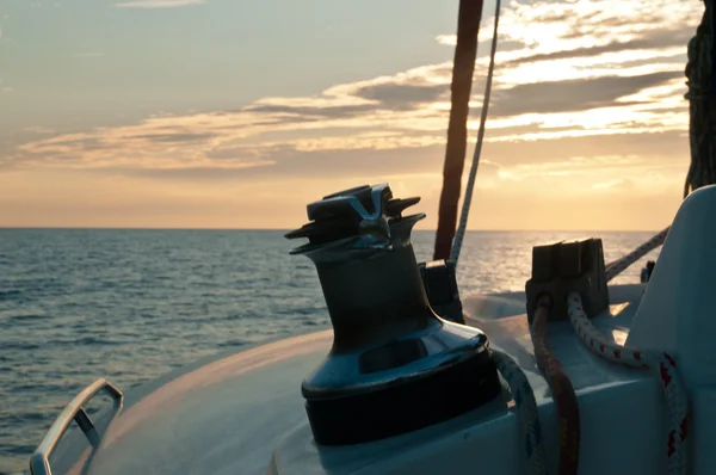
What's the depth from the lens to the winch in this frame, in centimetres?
Approximately 104 centimeters.
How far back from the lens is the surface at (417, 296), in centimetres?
Approximately 106 centimeters.
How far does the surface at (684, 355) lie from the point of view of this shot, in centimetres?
Approximately 105 centimeters.
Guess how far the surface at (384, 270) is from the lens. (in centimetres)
Approximately 103 centimeters.
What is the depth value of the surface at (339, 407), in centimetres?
Approximately 104 centimeters.
